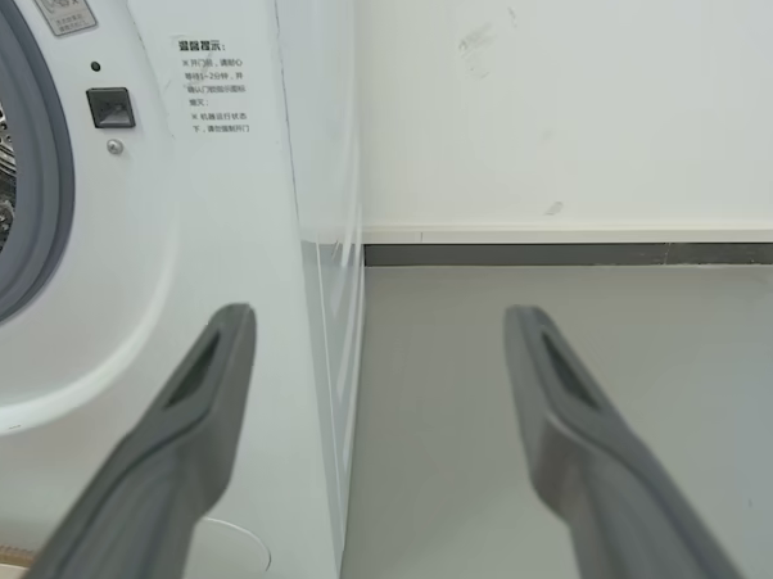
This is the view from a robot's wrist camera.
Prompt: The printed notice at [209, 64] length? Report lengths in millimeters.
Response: 46 millimeters

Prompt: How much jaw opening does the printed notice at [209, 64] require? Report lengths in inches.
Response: 1.2 inches

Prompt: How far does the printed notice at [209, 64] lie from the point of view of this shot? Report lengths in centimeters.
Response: 31.1 centimeters

